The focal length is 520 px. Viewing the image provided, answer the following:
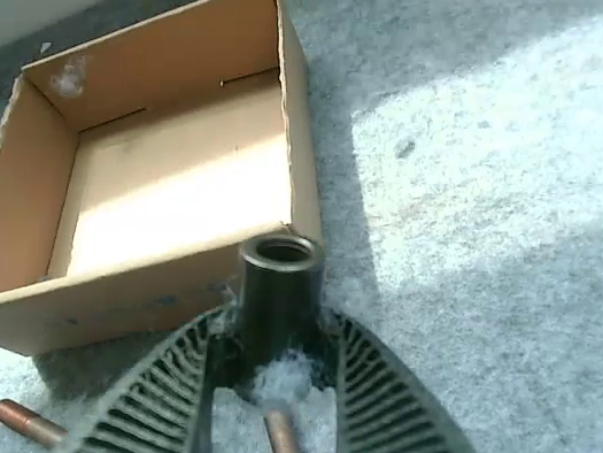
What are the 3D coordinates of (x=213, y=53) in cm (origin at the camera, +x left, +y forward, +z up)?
(5.0, 29.0, 9.7)

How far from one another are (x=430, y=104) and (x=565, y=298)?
11.3cm

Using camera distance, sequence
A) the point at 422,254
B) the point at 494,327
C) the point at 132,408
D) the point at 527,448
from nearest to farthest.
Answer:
the point at 132,408 → the point at 527,448 → the point at 494,327 → the point at 422,254

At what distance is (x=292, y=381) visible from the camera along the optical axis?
0.364 feet

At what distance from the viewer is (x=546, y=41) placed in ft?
0.822

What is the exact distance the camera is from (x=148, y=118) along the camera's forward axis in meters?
0.317

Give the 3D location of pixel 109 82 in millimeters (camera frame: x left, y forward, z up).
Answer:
(111, 301, 84)

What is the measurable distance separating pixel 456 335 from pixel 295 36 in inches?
6.98

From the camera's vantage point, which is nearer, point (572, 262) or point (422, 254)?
point (572, 262)

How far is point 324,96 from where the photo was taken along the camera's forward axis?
282mm

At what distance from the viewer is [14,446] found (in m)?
0.231

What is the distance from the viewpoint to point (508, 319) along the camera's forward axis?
0.190m

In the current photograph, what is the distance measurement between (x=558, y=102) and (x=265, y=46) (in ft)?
0.502

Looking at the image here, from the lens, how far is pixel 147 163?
11.69 inches

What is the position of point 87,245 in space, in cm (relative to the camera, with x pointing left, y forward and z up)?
(11.4, 27.8, -1.0)

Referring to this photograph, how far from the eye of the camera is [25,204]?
0.274m

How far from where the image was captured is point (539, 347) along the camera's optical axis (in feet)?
0.597

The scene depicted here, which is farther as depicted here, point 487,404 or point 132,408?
point 487,404

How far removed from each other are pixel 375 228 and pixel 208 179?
9.8cm

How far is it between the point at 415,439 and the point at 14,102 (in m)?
0.285

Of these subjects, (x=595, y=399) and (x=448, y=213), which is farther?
(x=448, y=213)

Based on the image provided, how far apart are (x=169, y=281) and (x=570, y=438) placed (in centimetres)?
14.8

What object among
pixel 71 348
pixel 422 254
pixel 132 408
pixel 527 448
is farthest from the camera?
pixel 71 348
